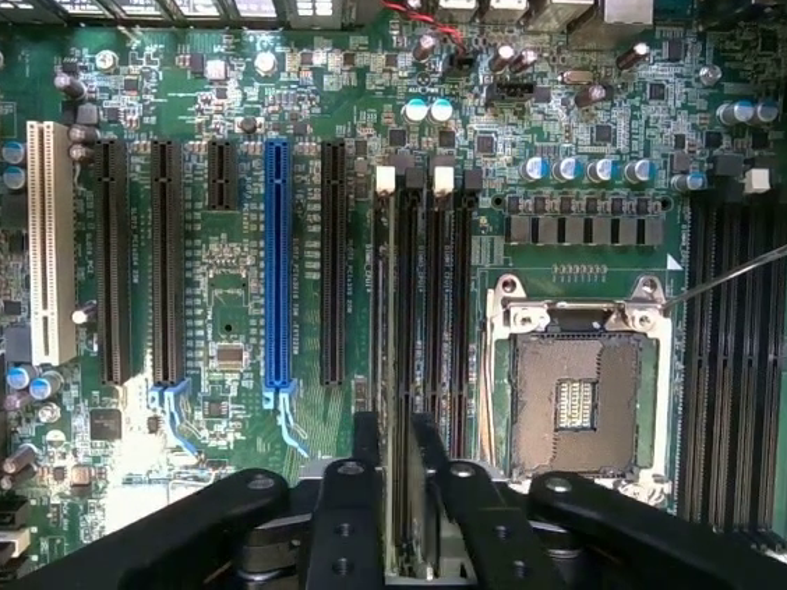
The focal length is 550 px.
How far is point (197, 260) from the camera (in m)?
0.207
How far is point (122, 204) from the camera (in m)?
0.201
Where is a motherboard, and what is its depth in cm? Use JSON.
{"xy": [293, 233], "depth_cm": 20.8}
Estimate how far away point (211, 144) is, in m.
0.195
